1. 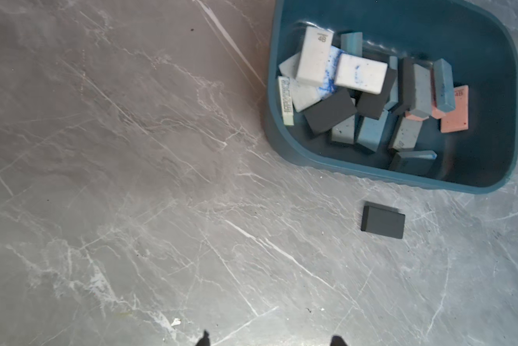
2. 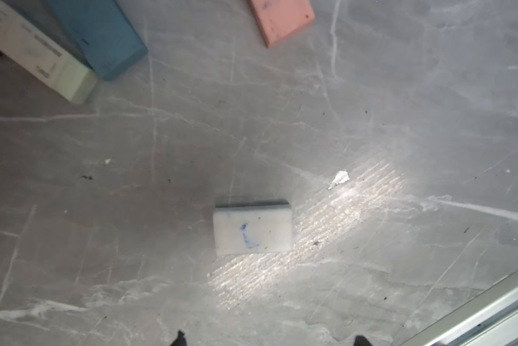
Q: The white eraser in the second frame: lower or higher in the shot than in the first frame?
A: Lower
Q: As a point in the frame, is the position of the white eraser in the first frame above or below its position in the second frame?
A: Above
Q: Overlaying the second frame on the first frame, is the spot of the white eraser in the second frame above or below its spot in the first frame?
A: Below
